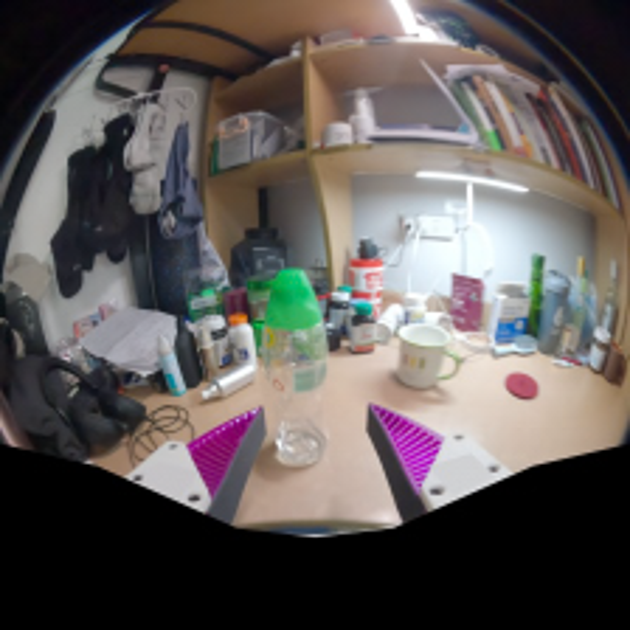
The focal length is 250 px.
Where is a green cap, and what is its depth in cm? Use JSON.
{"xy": [293, 302], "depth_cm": 21.7}
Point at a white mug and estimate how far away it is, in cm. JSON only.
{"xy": [426, 355], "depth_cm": 37.5}
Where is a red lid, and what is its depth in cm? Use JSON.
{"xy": [518, 386], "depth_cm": 34.0}
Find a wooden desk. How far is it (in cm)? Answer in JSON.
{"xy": [479, 412], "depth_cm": 31.3}
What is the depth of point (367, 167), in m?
0.58
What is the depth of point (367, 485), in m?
0.23
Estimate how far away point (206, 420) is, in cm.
34.2
